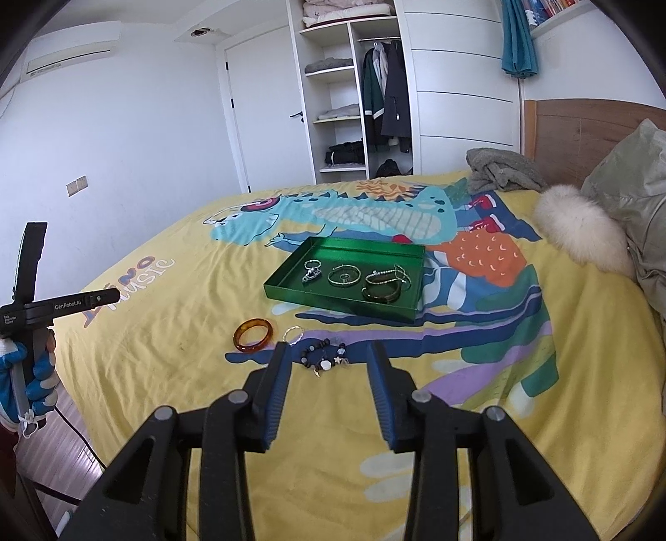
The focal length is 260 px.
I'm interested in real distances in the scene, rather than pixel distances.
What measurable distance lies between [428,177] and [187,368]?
1293mm

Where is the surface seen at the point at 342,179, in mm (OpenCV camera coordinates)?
(102, -795, 1919)

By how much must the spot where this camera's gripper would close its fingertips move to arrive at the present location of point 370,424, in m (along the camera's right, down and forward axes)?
(0.050, 0.143, 0.149)

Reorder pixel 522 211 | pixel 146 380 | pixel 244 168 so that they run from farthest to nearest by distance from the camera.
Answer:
pixel 244 168, pixel 522 211, pixel 146 380

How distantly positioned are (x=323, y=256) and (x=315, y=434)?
0.431m

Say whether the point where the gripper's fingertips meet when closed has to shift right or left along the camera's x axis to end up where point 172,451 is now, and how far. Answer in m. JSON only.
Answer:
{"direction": "left", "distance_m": 0.049}

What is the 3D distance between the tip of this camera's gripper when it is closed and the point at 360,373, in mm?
246

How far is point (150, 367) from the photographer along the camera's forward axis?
0.381 meters

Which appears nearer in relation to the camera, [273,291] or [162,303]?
[273,291]

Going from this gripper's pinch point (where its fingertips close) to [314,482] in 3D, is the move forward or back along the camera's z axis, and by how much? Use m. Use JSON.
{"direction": "forward", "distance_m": 0.096}

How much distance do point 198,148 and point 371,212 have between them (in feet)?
6.801

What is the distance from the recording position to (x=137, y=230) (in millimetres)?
1550

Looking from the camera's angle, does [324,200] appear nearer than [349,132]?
Yes

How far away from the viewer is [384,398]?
0.085 meters

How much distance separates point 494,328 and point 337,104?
2169mm

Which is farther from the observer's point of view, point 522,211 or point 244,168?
point 244,168

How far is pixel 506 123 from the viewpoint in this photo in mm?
1063

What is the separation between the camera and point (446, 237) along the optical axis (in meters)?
0.613

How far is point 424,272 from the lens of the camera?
20.08 inches

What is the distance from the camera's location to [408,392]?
0.277ft

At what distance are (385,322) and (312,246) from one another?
1.049 feet

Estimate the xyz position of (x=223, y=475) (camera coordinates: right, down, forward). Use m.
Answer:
(-0.027, 0.050, 0.047)

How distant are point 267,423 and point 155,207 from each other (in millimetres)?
2222

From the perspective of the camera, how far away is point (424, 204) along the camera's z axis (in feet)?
2.762

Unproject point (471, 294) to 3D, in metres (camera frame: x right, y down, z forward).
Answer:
(0.260, 0.025, 0.415)

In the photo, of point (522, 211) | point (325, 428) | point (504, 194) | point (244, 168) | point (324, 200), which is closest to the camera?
point (325, 428)

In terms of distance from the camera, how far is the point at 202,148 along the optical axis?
2015 mm
